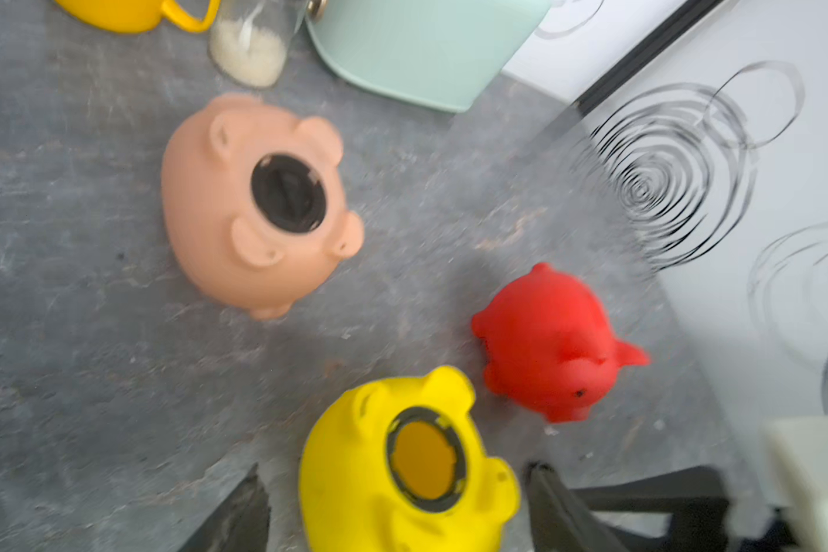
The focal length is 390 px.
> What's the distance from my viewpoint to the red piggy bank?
Approx. 29.8 centimeters.
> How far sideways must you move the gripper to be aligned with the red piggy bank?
12.0 centimeters right.
